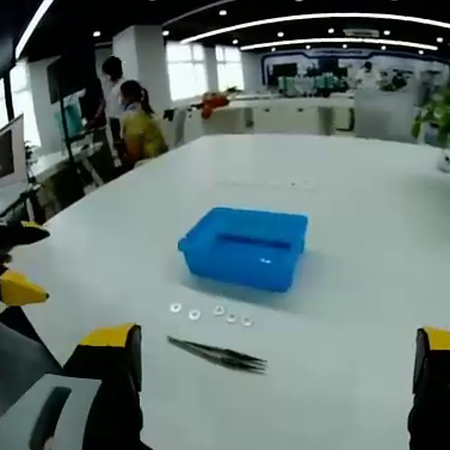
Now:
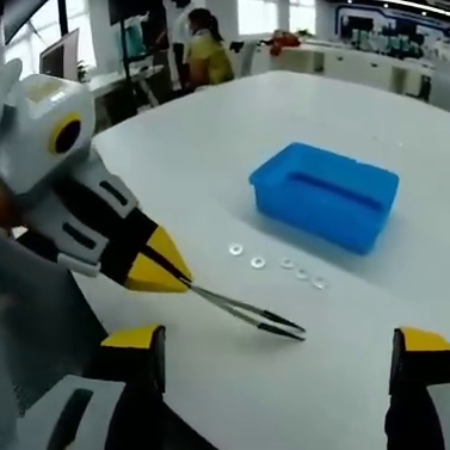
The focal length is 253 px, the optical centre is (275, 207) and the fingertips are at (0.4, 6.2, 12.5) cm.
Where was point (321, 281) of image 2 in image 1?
[248, 321]
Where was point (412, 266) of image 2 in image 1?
[332, 292]
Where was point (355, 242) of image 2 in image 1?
[273, 283]
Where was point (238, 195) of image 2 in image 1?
[173, 262]
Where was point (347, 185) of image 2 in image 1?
[263, 235]
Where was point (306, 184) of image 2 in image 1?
[228, 242]
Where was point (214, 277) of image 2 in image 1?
[160, 332]
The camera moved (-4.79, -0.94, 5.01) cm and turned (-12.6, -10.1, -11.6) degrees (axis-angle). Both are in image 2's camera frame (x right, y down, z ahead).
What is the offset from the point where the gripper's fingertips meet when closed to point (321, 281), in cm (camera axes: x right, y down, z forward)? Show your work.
In image 1: (248, 321)
Lens distortion: too large to triangulate
Estimated depth: about 25.3 cm
Right of the camera: about 4.8 cm
Down from the camera: about 7.6 cm
Offset = (right, down, depth) - fingertips = (4.8, 7.6, 25.3) - (0.4, 6.2, 12.5) = (4.4, 1.4, 12.8) cm
Between the fingers? no
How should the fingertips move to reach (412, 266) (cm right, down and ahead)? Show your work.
In image 1: (332, 292)
Lens distortion: too large to triangulate
Estimated depth: about 26.1 cm
Right of the camera: about 16.0 cm
Down from the camera: about 6.9 cm
Offset = (right, down, depth) - fingertips = (16.0, 6.9, 26.1) - (0.4, 6.2, 12.5) = (15.6, 0.7, 13.6) cm
Between the fingers? no
